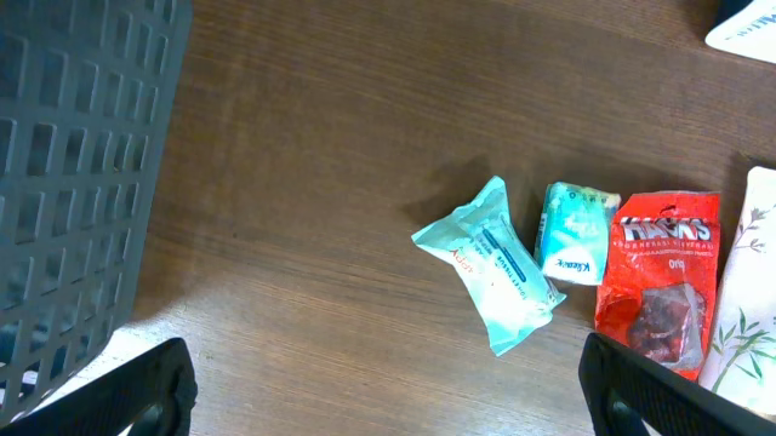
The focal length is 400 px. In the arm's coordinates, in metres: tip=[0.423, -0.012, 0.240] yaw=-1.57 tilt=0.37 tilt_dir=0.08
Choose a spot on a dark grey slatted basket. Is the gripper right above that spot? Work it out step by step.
Dark grey slatted basket: pixel (73, 170)
Where the gripper would land: (397, 233)
Error right in the picture ≈ -0.188 m
Error up in the picture ≈ 0.049 m
Picture right, in the arm's axes = (cos(yaw), sin(yaw)) = (cos(-1.57), sin(-1.57)) = (0.001, -1.000)
Picture up, in the arm's axes = (-sin(yaw), cos(yaw)) = (1.000, 0.001)
Move = error right · picture right + error up · picture up = -0.188 · (0.001, -1.000) + 0.049 · (1.000, 0.001) = (0.049, 0.188) m
Goal = tip + move = (0.423, -0.012) + (0.049, 0.188) = (0.472, 0.176) m
Distance to move = √(0.049² + 0.188²) = 0.194 m
Lined up (within 0.02 m)? 0.194 ≥ 0.02, so no
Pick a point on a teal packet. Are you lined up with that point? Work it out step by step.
Teal packet: pixel (500, 263)
Where the gripper would land: (397, 233)
Error right in the picture ≈ 0.078 m
Error up in the picture ≈ -0.016 m
Picture right, in the arm's axes = (cos(yaw), sin(yaw)) = (cos(-1.57), sin(-1.57)) = (0.001, -1.000)
Picture up, in the arm's axes = (-sin(yaw), cos(yaw)) = (1.000, 0.001)
Move = error right · picture right + error up · picture up = 0.078 · (0.001, -1.000) + (-0.016) · (1.000, 0.001) = (-0.016, -0.078) m
Goal = tip + move = (0.423, -0.012) + (-0.016, -0.078) = (0.407, -0.090) m
Distance to move = √((-0.016)² + (-0.078)²) = 0.080 m
Lined up (within 0.02 m)? 0.080 ≥ 0.02, so no
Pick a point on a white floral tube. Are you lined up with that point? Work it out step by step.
White floral tube: pixel (746, 302)
Where the gripper would land: (397, 233)
Error right in the picture ≈ 0.285 m
Error up in the picture ≈ -0.049 m
Picture right, in the arm's axes = (cos(yaw), sin(yaw)) = (cos(-1.57), sin(-1.57)) = (0.001, -1.000)
Picture up, in the arm's axes = (-sin(yaw), cos(yaw)) = (1.000, 0.001)
Move = error right · picture right + error up · picture up = 0.285 · (0.001, -1.000) + (-0.049) · (1.000, 0.001) = (-0.049, -0.285) m
Goal = tip + move = (0.423, -0.012) + (-0.049, -0.285) = (0.374, -0.297) m
Distance to move = √((-0.049)² + (-0.285)²) = 0.289 m
Lined up (within 0.02 m)? 0.289 ≥ 0.02, so no
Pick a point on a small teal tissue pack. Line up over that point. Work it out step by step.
Small teal tissue pack: pixel (571, 233)
Where the gripper would land: (397, 233)
Error right in the picture ≈ 0.137 m
Error up in the picture ≈ 0.006 m
Picture right, in the arm's axes = (cos(yaw), sin(yaw)) = (cos(-1.57), sin(-1.57)) = (0.001, -1.000)
Picture up, in the arm's axes = (-sin(yaw), cos(yaw)) = (1.000, 0.001)
Move = error right · picture right + error up · picture up = 0.137 · (0.001, -1.000) + 0.006 · (1.000, 0.001) = (0.006, -0.137) m
Goal = tip + move = (0.423, -0.012) + (0.006, -0.137) = (0.429, -0.149) m
Distance to move = √(0.006² + (-0.137)²) = 0.137 m
Lined up to begin with (within 0.02 m)? 0.137 ≥ 0.02, so no
